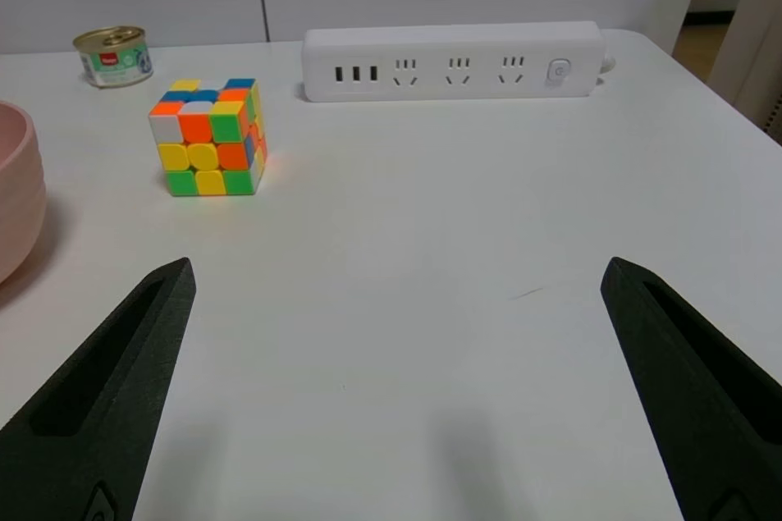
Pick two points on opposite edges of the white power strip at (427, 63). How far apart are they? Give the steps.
Real span ~ 24.3 cm
Edge pixels: (301, 67), (607, 58)
Apparent span = sqrt((607 - 301)**2 + (67 - 58)**2) = 306 px
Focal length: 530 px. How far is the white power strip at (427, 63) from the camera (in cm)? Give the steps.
Depth = focal length * real span / apparent span = 530 * 24.3 / 306 = 42.1 cm
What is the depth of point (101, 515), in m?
0.075
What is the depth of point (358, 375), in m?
0.237
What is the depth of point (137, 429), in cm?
8.9
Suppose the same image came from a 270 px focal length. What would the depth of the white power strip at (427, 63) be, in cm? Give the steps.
Depth = focal length * real span / apparent span = 270 * 24.3 / 306 = 21.4 cm
